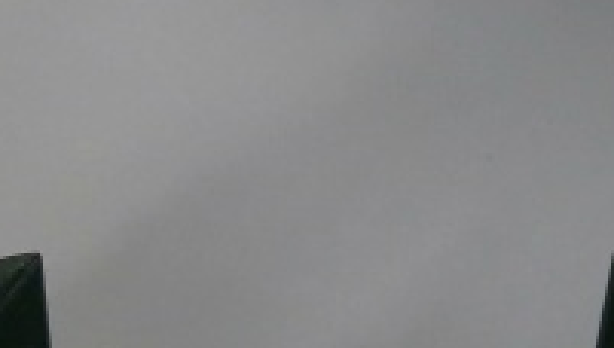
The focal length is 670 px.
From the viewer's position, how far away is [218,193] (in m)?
0.183

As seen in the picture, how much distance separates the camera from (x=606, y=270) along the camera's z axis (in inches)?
6.13

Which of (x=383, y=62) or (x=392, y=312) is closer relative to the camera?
(x=392, y=312)

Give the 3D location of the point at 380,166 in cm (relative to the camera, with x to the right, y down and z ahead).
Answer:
(1.9, -0.2, 18.1)

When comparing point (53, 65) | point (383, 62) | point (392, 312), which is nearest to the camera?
point (392, 312)

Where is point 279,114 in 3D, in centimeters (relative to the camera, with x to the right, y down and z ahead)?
(-0.8, -1.7, 19.7)

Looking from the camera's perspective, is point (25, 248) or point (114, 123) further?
point (114, 123)

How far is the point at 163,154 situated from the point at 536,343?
11.2 centimetres

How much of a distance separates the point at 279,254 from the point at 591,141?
0.085 metres

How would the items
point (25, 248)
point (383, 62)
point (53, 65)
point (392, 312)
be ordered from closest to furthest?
1. point (392, 312)
2. point (25, 248)
3. point (383, 62)
4. point (53, 65)

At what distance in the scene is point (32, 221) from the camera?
18.5 centimetres

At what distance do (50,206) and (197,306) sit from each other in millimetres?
58

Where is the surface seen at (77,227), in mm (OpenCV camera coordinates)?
(-65, 15, 182)

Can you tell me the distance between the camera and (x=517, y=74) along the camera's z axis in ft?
0.634

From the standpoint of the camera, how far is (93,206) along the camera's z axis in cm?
18.5

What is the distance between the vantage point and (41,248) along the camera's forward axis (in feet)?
0.587

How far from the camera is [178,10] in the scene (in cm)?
23.0

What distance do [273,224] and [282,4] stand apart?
85 millimetres

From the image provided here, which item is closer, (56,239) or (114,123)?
(56,239)

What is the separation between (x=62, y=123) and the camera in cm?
20.6

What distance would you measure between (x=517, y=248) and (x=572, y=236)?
13mm

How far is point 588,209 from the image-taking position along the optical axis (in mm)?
166
